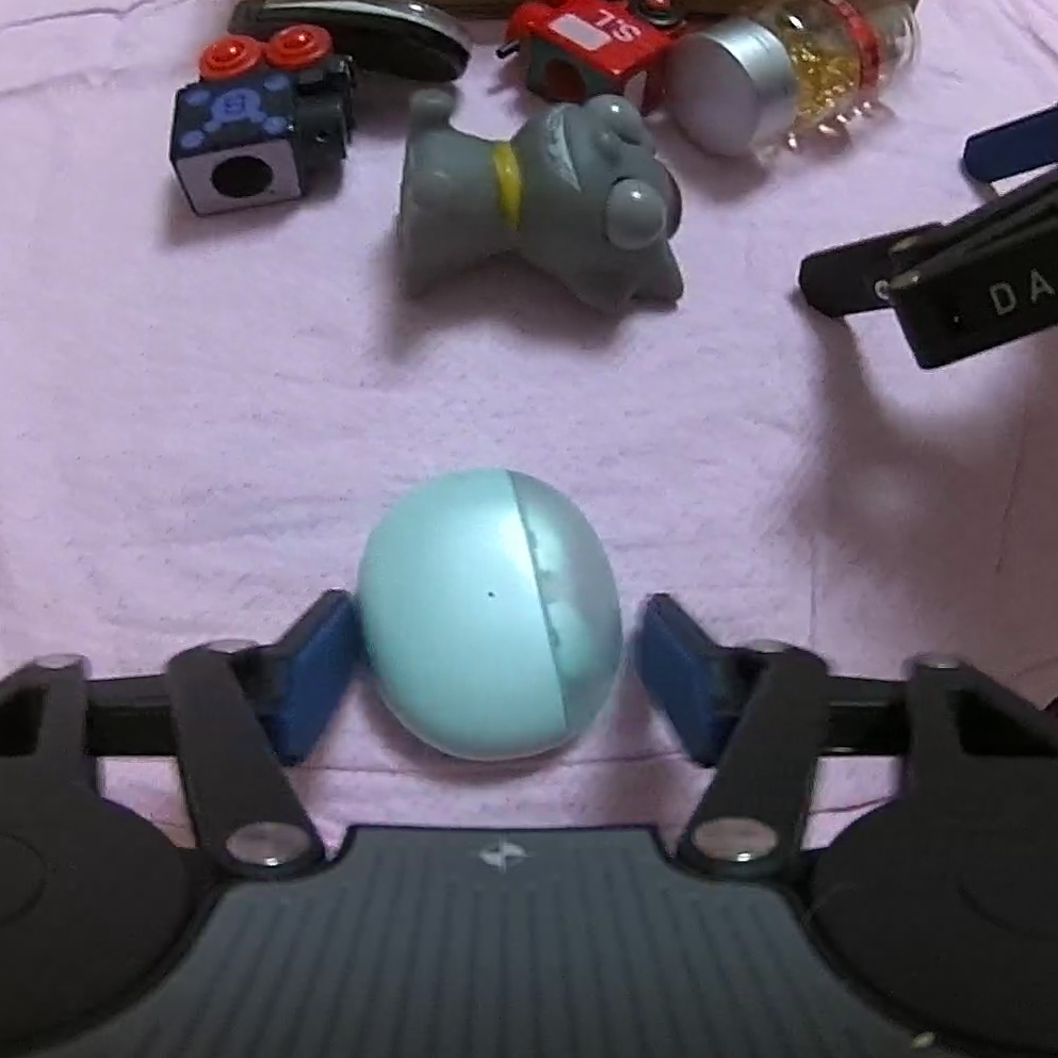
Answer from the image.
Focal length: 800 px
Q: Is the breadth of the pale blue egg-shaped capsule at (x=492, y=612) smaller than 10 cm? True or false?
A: True.
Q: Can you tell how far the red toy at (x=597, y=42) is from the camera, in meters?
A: 0.214 m.
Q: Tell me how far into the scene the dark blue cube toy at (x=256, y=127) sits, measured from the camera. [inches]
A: 7.5 in.
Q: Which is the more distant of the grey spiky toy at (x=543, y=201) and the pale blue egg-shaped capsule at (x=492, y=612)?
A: The grey spiky toy.
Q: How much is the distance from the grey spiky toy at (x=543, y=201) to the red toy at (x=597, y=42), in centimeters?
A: 7.5 cm.
